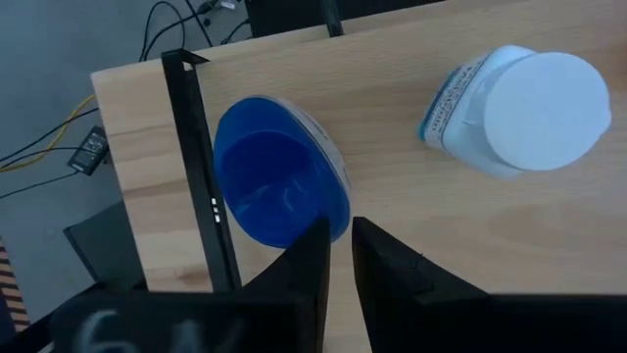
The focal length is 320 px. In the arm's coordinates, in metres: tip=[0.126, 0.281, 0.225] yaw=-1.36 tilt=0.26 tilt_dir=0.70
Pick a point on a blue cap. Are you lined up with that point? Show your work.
Blue cap: at (323, 211)
Going straight down, the gripper lands at: (350, 192)
Error right in the picture ≈ -0.008 m
Error up in the picture ≈ 0.006 m, after correcting for the viewing angle (in raw pixels, the point is below the landing spot)
Picture right, in the arm's axes = (cos(yaw), sin(yaw)) = (cos(-1.36), sin(-1.36)) = (0.209, -0.978)
Picture up, in the arm's axes = (-sin(yaw), cos(yaw)) = (0.978, 0.209)
Move = error right × picture right + error up × picture up = -0.008 × (0.209, -0.978) + 0.006 × (0.978, 0.209) = (0.004, 0.009) m
Target = tip + move = (0.126, 0.281) + (0.004, 0.009) = (0.130, 0.290) m
Length of the move = √(0.004² + 0.009²) = 0.010 m
Lined up (within 0.02 m)? 0.010 < 0.02, so yes
